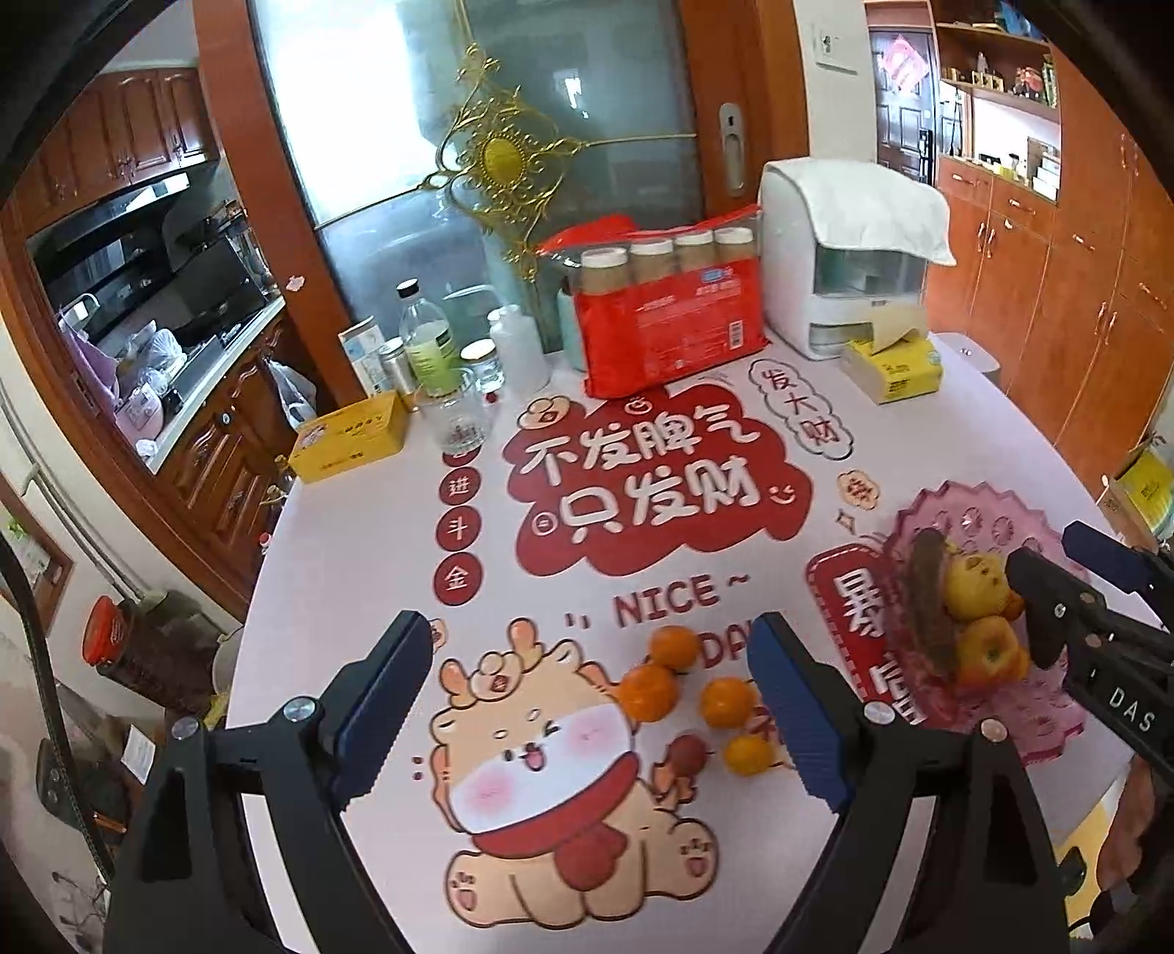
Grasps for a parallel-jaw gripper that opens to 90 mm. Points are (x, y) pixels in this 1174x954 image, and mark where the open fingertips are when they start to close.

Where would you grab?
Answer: [[721, 732], [770, 782]]

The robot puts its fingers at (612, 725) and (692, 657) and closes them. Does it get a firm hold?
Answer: No

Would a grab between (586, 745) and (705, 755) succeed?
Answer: No

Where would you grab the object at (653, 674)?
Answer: [[640, 639], [682, 724]]

